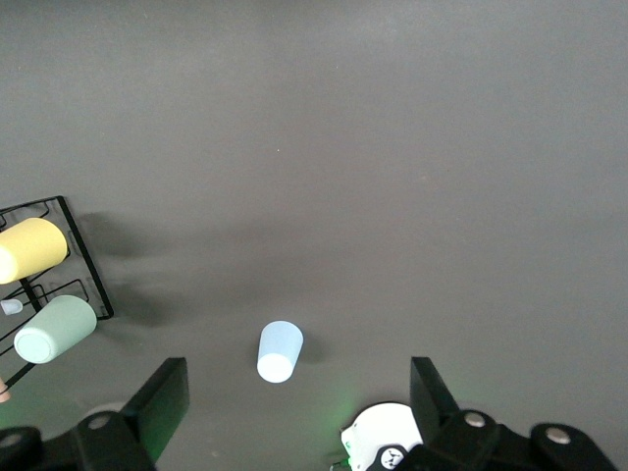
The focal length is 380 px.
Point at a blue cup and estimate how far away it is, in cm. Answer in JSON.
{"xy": [280, 349], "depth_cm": 60.0}
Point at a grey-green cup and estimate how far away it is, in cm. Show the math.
Position in the image: (53, 329)
Edges: (40, 310), (68, 349)
Span in the image = √((68 - 40)² + (349 - 310)²) = 48 px
Physical span ≈ 6.9 cm
Distance = focal length × physical span / span in the image = 380 × 6.9 / 48 = 54.6 cm
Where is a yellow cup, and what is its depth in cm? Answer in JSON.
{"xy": [32, 248], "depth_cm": 51.2}
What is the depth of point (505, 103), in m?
0.53
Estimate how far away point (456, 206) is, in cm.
58.8
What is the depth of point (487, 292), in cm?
63.8
